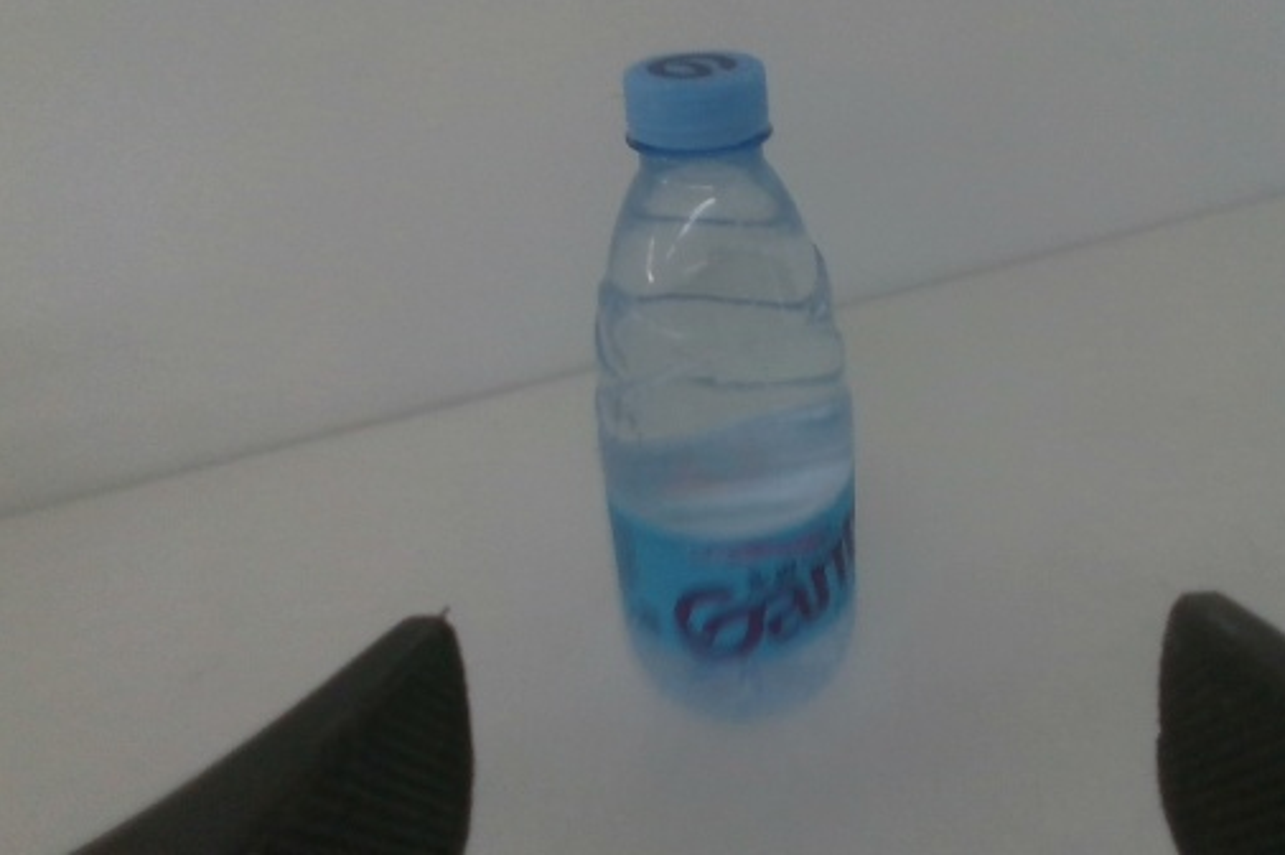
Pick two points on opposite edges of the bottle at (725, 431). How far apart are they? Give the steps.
Actual span ≈ 17.4 cm
Endpoints: (688, 53), (754, 717)
Apparent span = √((754 − 688)² + (717 − 53)²) = 667 px
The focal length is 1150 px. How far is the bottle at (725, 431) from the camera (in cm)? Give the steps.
Depth = focal length × actual span ÷ apparent span = 1150 × 17.4 ÷ 667 = 30.0 cm
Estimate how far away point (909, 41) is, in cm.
48.2
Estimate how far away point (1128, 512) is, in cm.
37.9
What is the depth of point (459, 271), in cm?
45.2
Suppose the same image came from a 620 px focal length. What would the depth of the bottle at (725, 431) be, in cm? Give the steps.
Depth = focal length × actual span ÷ apparent span = 620 × 17.4 ÷ 667 = 16.2 cm
